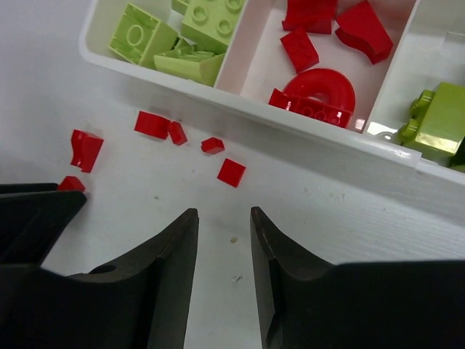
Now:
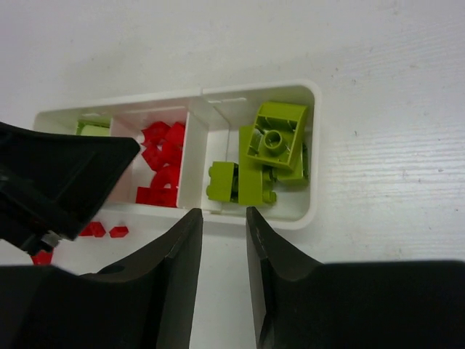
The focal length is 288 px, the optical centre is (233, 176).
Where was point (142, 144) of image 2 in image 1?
[281, 23]
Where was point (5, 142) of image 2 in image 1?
moved
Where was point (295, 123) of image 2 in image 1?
out of view
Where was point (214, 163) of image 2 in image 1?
[441, 86]
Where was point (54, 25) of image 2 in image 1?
out of view
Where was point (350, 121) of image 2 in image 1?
out of view
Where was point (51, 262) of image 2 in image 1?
[98, 160]
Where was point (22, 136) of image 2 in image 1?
moved
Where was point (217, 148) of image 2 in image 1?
[412, 63]
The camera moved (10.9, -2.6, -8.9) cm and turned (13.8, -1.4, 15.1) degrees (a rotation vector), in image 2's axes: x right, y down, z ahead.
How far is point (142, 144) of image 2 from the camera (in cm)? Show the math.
Same point in image 1: (281, 23)
Lens distortion: small
Without the rotation = (281, 23) rotated by (-13.8, 1.4, -15.1) degrees = (254, 95)
Shift in x = 254 - 142 = 112 px
Pixels from centre = 254 - 233 = 21 px
Depth = (focal length * move right - pixels from centre * move ahead) / shift = (288 * 10.9 - 21 * (-8.9)) / 112 = (3139.2 - (-186.9)) / 112 = 3326.1 / 112 = 29.7 cm
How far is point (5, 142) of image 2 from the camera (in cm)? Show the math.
Same point in image 1: it moved, so can't triangulate
Depth by eye ~ 15.5 cm
